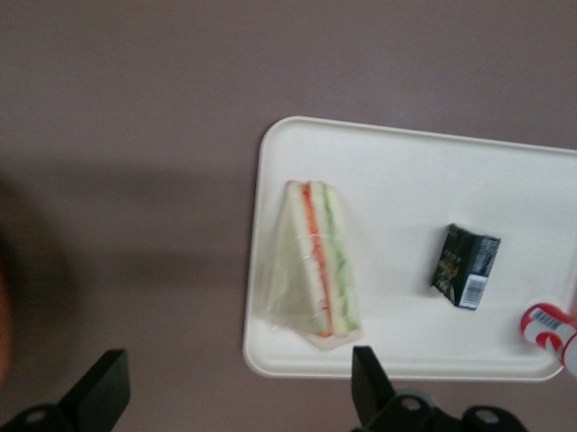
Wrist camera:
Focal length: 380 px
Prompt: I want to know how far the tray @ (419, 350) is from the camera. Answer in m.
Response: I'd say 0.43 metres.

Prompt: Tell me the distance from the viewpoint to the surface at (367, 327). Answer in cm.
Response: Approximately 41 centimetres.

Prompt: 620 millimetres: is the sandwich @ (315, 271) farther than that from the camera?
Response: No

